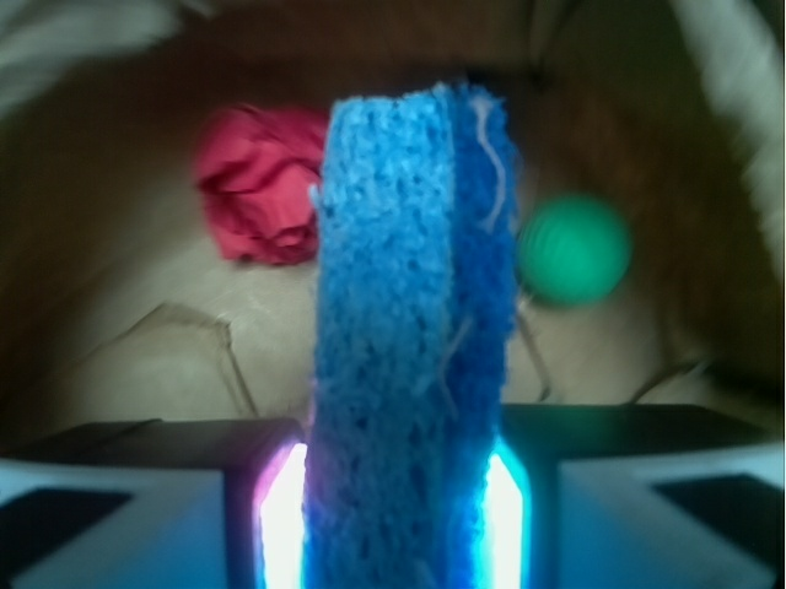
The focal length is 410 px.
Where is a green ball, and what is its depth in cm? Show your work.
Pixel: (574, 249)
Edge pixels: (575, 195), (575, 304)
Size in the image = 304 − 195 = 109 px
Actual size ≈ 3.9 cm
Depth = focal length × actual size / size in the image = 410 × 3.9 / 109 = 14.7 cm
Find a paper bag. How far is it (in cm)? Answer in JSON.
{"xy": [74, 50], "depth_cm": 7.7}
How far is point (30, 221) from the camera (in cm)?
10.8
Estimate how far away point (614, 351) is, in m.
0.171
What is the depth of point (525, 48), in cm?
10.9
